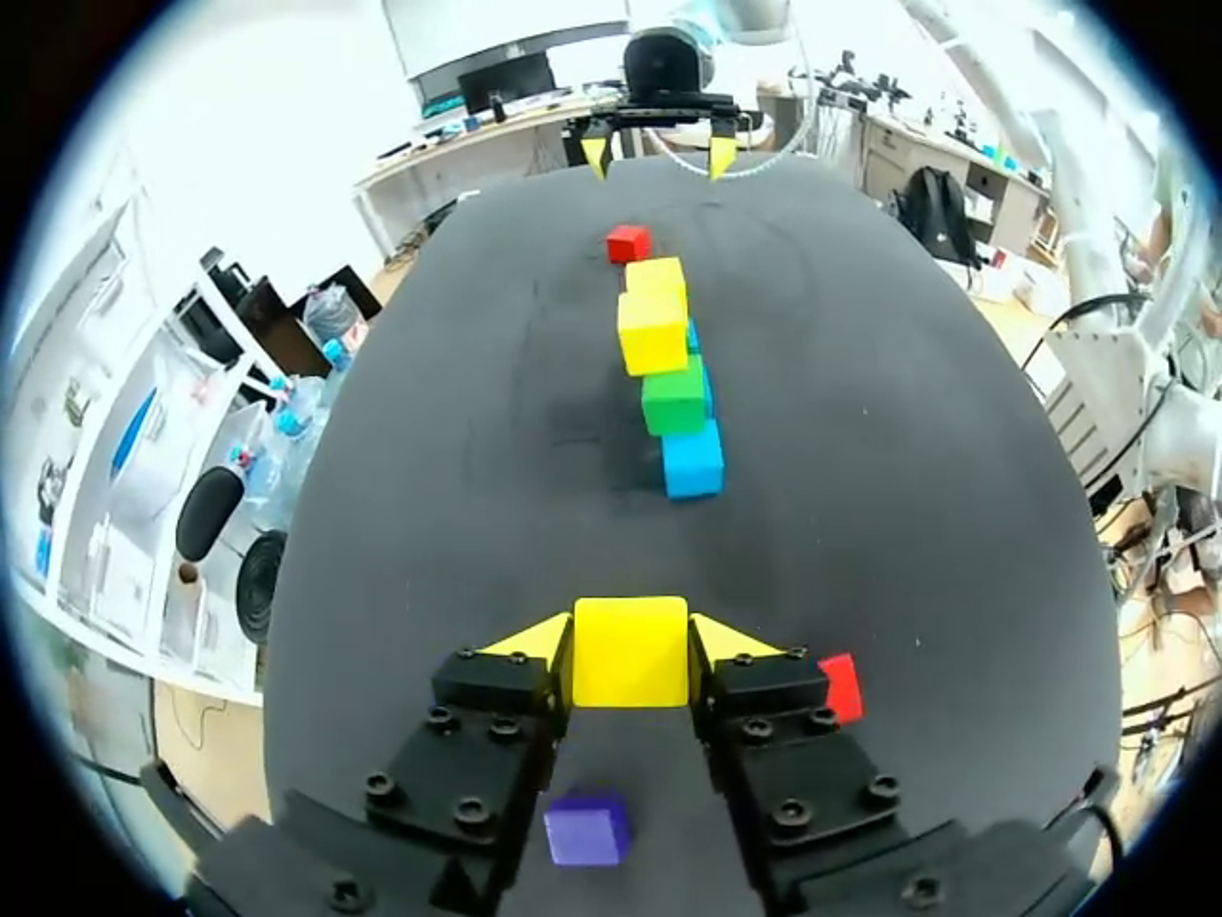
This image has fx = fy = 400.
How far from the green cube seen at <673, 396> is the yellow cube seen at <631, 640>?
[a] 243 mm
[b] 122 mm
b
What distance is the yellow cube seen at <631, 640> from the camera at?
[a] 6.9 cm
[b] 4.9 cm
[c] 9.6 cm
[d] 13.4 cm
c
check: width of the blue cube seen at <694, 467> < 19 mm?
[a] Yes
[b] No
b
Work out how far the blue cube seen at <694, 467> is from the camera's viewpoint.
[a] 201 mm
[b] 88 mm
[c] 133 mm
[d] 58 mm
a
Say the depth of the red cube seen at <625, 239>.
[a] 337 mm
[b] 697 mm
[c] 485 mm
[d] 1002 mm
a
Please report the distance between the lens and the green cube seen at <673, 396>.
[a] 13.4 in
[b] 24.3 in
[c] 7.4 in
c
